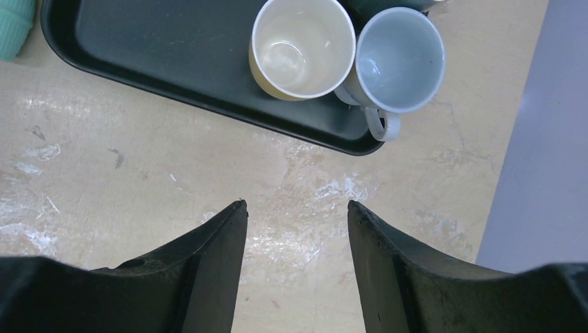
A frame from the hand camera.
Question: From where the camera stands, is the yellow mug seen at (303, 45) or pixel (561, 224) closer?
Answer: yellow mug seen at (303, 45)

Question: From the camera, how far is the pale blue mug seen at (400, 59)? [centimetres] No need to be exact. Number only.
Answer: 29

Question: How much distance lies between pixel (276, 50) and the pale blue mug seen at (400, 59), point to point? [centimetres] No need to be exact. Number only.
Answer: 13

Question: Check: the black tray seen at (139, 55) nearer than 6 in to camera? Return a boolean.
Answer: False

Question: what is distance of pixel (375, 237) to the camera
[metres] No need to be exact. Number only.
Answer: 0.10

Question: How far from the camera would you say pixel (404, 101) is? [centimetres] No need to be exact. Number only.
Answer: 27

